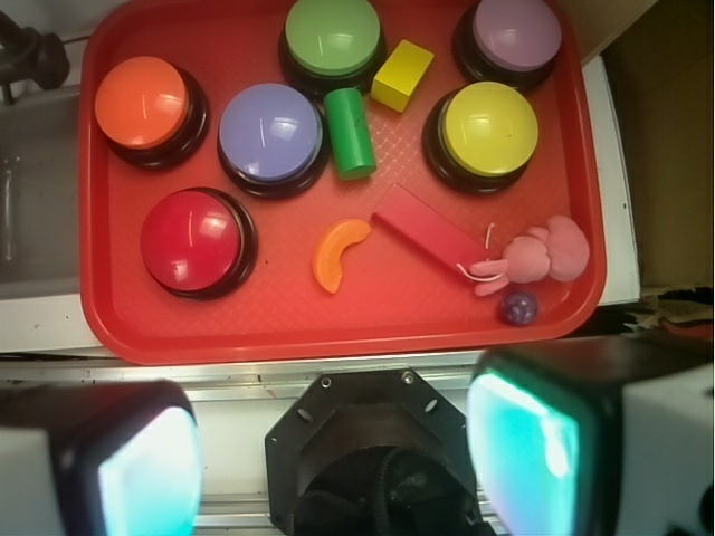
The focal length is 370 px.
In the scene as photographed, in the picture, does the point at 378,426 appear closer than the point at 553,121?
Yes

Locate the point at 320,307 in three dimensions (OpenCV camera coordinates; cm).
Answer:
(-1.5, 2.7, 28.8)

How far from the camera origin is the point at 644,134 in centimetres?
30.2

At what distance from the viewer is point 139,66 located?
0.845 ft

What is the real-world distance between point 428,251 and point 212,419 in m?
0.210

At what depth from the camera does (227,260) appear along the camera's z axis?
26.0 centimetres

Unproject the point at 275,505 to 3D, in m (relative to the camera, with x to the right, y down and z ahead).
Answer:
(-0.047, 0.169, 0.260)

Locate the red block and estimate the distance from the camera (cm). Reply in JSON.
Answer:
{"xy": [429, 233], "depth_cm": 27.9}

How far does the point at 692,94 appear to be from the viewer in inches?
10.17

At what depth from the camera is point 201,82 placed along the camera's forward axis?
0.292 m

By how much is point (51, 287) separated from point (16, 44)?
196 millimetres

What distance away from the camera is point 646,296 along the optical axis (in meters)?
0.306

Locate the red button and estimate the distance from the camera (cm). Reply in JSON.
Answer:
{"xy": [196, 240], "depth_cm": 25.5}

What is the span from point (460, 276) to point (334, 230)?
4.09 inches

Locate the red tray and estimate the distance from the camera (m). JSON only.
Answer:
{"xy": [112, 323], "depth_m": 0.275}

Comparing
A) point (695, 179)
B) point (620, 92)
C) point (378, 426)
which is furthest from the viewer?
point (620, 92)

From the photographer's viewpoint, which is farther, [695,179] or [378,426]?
[695,179]

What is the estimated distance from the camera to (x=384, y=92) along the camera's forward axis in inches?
11.05

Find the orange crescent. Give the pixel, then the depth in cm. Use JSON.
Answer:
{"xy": [327, 250], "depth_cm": 27.7}

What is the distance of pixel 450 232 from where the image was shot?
279mm

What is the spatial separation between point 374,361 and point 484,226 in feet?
0.457
